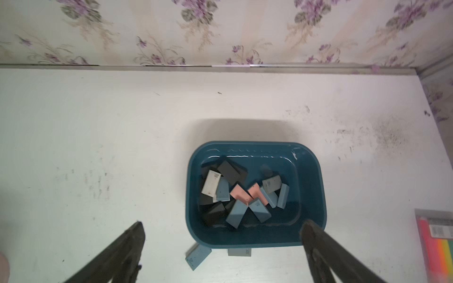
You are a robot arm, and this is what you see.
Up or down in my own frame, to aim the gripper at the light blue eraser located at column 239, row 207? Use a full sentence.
To aim directly at the light blue eraser located at column 239, row 207, the end effector must shift, in its own frame, down.
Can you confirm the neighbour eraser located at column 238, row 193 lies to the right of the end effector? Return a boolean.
True
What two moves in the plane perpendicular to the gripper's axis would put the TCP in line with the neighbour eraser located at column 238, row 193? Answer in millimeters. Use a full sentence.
The sideways and vertical offset from the gripper's axis to the neighbour eraser located at column 238, row 193 is 29 mm to the right and 150 mm down.
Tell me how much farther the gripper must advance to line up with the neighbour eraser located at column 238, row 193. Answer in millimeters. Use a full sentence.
Along where the gripper points, the separation between its tips and the neighbour eraser located at column 238, row 193 is 182 mm.
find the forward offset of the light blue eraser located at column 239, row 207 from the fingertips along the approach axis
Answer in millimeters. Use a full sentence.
The axial distance from the jaws to the light blue eraser located at column 239, row 207 is 157 mm.
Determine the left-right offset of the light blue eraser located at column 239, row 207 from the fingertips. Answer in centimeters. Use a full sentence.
The arm's lateral step to align the jaws with the light blue eraser located at column 239, row 207 is 3.1 cm to the right.
